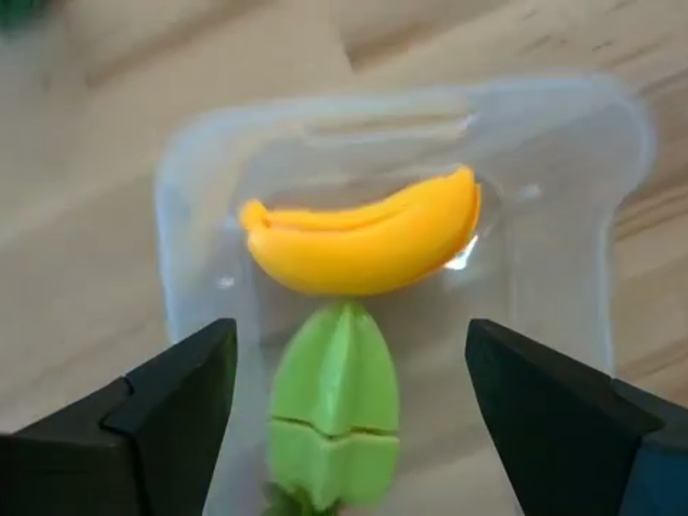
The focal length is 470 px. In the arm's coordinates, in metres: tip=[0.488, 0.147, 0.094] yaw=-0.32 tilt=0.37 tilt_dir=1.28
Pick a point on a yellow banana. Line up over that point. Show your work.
Yellow banana: at (360, 244)
Going straight down, the gripper lands at: (350, 317)
Gap right in the picture ≈ 0.004 m
Gap up in the picture ≈ 0.027 m
Picture right, in the arm's axes = (cos(yaw), sin(yaw)) = (cos(-0.32), sin(-0.32)) = (0.949, -0.315)
Picture up, in the arm's axes = (-sin(yaw), cos(yaw)) = (0.315, 0.949)
Move = gap right × picture right + gap up × picture up = 0.004 × (0.949, -0.315) + 0.027 × (0.315, 0.949) = (0.012, 0.024) m
New position = tip + move = (0.488, 0.147) + (0.012, 0.024) = (0.500, 0.171) m
Distance to move = √(0.012² + 0.024²) = 0.027 m
Lined up before moving (within 0.02 m)? 0.027 ≥ 0.02, so no
